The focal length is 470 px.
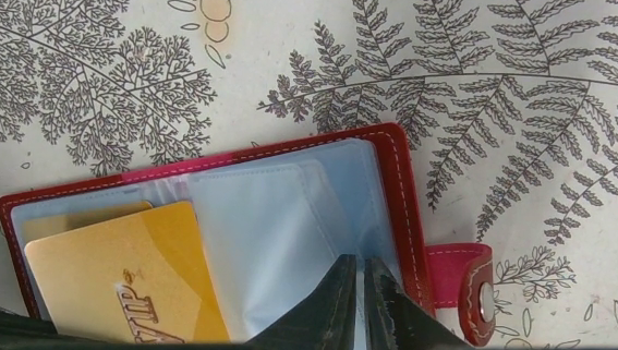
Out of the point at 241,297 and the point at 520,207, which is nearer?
the point at 520,207

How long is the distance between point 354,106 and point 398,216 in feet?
0.123

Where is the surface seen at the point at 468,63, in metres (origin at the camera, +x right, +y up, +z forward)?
(0.048, 0.033, 0.139)

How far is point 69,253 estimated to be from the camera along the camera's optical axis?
0.549 ft

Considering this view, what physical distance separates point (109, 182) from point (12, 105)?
48 mm

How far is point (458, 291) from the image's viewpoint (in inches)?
5.51

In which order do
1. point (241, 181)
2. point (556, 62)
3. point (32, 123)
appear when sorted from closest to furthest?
point (556, 62) → point (241, 181) → point (32, 123)

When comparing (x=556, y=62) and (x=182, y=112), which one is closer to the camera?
(x=556, y=62)

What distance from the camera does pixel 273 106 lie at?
6.26 inches

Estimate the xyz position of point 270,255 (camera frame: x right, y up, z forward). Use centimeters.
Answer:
(-1.2, -2.7, 15.9)

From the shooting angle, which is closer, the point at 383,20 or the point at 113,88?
the point at 383,20

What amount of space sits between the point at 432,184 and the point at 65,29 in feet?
0.453

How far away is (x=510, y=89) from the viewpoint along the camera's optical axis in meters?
0.136

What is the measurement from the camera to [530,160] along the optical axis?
0.137 meters

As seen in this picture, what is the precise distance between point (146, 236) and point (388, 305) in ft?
0.328

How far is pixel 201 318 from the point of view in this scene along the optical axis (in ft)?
0.553

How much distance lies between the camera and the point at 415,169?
0.148 metres

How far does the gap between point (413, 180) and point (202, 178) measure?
0.071 meters

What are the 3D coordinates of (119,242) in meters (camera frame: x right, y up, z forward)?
(-0.064, -0.023, 0.166)

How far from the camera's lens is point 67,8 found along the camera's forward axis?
6.97 inches

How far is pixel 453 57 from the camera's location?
0.140m

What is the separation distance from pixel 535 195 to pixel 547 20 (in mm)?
51

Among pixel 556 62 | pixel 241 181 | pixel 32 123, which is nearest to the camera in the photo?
pixel 556 62
